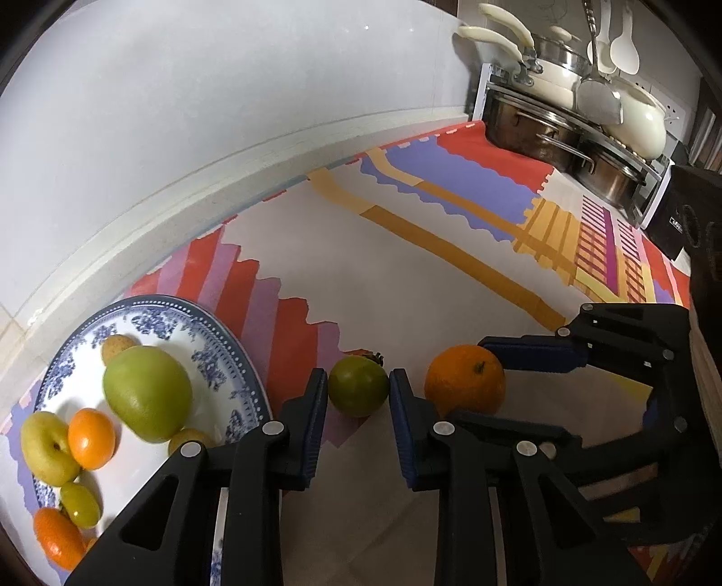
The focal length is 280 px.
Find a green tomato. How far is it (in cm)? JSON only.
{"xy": [358, 384], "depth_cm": 11.3}
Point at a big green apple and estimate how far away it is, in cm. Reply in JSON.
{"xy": [147, 392], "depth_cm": 8.9}
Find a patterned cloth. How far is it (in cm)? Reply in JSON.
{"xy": [406, 271], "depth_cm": 19.1}
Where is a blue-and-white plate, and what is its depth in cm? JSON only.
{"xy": [235, 343], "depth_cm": 13.5}
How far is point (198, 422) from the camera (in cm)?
11.3
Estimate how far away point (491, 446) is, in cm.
7.0
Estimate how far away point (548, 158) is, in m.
0.354
